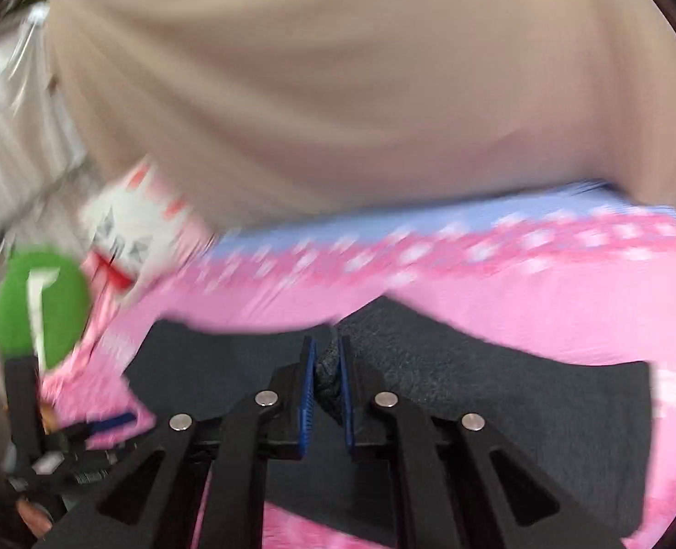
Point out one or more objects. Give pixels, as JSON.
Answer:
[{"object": "green round marker", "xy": [42, 303]}, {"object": "pants", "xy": [490, 385]}]

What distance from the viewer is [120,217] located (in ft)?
1.995

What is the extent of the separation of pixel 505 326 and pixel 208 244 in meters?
0.754

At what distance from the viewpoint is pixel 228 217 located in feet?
2.397

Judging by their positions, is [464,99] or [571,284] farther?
[464,99]

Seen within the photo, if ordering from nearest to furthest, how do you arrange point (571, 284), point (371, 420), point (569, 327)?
point (371, 420) < point (569, 327) < point (571, 284)

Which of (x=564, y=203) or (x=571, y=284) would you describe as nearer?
(x=571, y=284)

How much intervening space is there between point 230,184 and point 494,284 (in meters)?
0.590

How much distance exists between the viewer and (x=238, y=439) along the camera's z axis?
6.1 cm

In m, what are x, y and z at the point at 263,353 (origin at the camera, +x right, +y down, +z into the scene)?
(-0.089, 0.095, 0.322)

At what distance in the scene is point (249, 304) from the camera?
44.5cm

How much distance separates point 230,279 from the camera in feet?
1.758

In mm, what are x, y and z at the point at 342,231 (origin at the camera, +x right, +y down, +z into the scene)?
(9, -83, 544)

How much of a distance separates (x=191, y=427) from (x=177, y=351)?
371mm

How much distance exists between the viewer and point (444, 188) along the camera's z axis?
0.472m

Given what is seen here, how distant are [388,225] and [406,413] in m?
0.459

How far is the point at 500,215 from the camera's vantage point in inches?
16.26

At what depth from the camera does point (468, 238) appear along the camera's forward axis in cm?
40.0
